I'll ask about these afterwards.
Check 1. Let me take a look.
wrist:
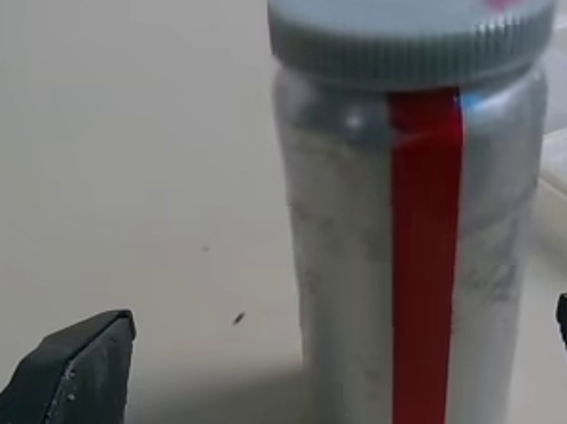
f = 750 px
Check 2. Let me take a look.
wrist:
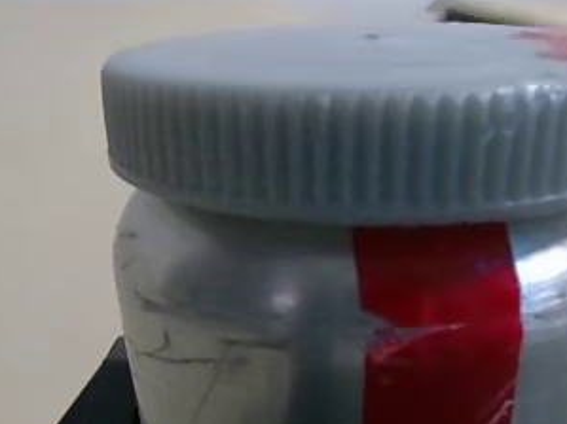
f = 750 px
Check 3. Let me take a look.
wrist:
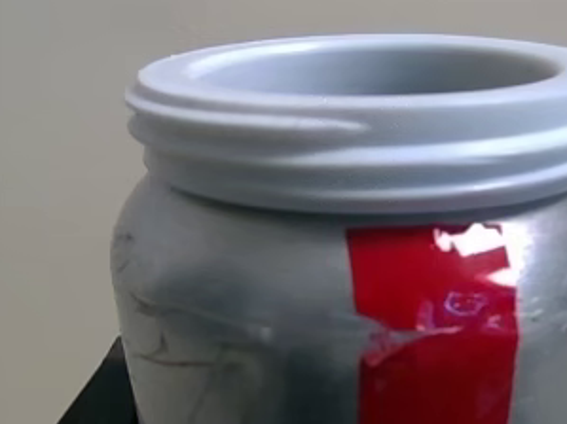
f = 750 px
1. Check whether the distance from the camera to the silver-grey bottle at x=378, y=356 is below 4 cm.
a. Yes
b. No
b. No
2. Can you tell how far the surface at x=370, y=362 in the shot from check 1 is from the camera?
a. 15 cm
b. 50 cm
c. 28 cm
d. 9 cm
a. 15 cm
